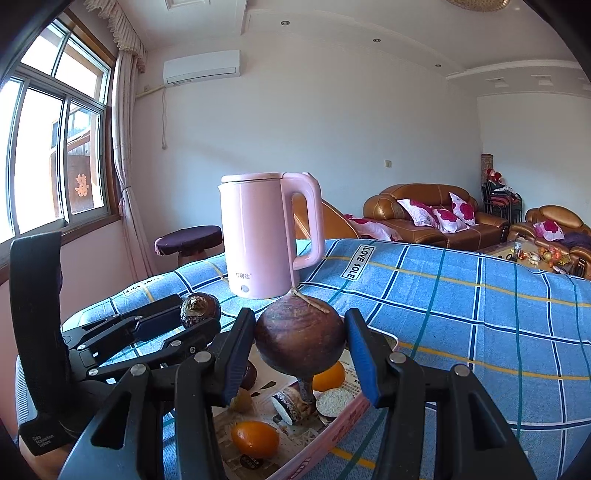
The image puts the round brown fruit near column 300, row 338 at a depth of ten centimetres.
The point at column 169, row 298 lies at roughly thirty-six centimetres from the camera.
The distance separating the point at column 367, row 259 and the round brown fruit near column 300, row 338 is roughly thirty-five centimetres.
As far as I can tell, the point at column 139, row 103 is one hundred fifty-three centimetres from the camera.
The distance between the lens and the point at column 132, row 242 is one hundred sixty-two centimetres.
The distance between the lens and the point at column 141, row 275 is one hundred seventy-two centimetres.
